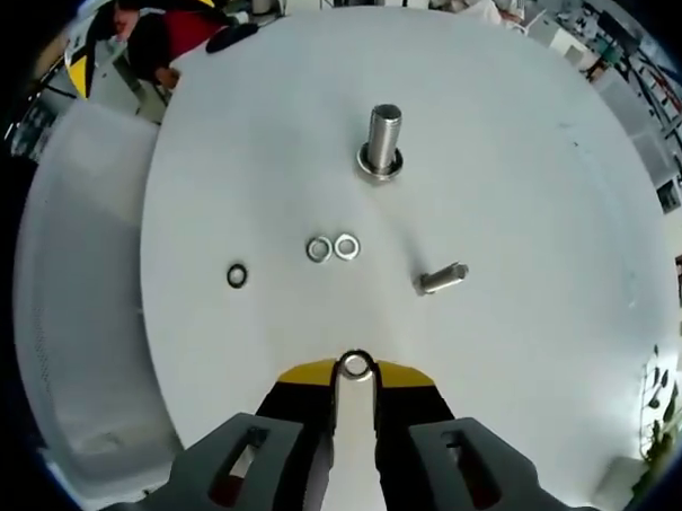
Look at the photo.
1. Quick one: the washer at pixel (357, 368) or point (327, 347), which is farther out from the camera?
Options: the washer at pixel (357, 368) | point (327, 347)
point (327, 347)
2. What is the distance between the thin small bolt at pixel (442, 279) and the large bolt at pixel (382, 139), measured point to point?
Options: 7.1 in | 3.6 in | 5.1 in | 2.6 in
3.6 in
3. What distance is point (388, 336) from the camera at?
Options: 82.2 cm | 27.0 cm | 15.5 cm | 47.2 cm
15.5 cm
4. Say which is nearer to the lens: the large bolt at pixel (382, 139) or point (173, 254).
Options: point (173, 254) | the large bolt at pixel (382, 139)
the large bolt at pixel (382, 139)
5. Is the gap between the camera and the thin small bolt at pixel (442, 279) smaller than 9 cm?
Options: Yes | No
No
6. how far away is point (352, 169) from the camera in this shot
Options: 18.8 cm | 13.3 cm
18.8 cm
